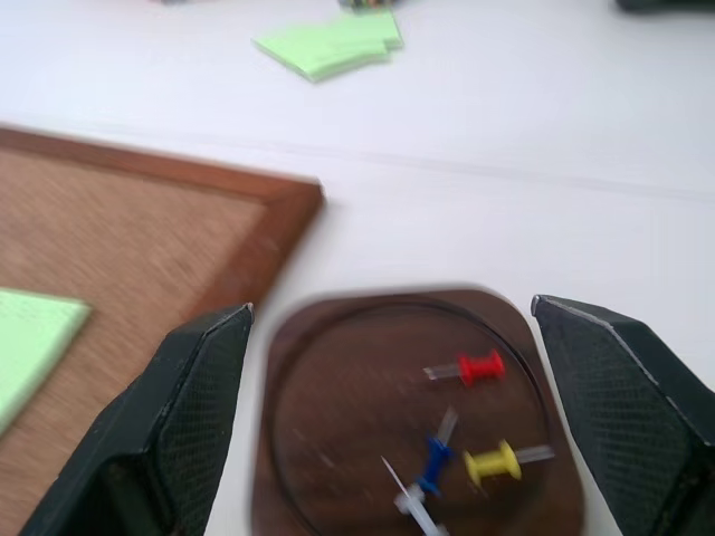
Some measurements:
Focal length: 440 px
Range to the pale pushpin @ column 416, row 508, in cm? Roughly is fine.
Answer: 12 centimeters.
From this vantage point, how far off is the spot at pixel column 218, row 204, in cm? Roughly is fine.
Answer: 21 centimeters.
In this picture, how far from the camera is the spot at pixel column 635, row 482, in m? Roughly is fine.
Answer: 0.07 meters.
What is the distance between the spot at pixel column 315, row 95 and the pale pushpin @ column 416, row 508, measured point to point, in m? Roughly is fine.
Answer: 0.26 meters.
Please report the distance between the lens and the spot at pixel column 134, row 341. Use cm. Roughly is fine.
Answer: 16 centimeters.
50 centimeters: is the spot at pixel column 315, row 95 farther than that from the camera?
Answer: No.
